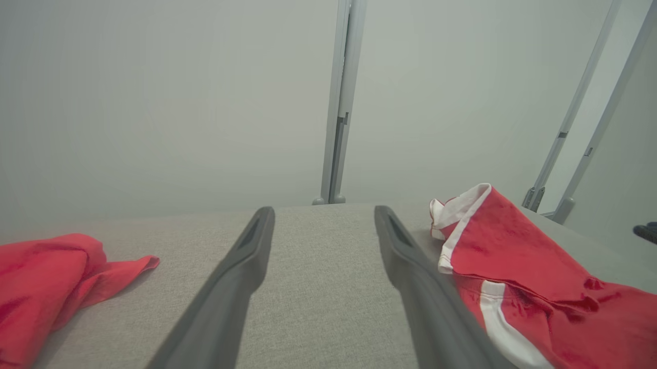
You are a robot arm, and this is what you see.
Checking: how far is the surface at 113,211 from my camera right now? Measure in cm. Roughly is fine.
59
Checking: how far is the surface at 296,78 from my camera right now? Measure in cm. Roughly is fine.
63
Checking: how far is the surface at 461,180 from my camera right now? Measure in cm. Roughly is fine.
97
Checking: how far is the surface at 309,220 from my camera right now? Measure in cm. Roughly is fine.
42
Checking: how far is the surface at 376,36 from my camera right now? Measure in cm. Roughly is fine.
67
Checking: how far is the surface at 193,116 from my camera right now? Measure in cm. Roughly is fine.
58
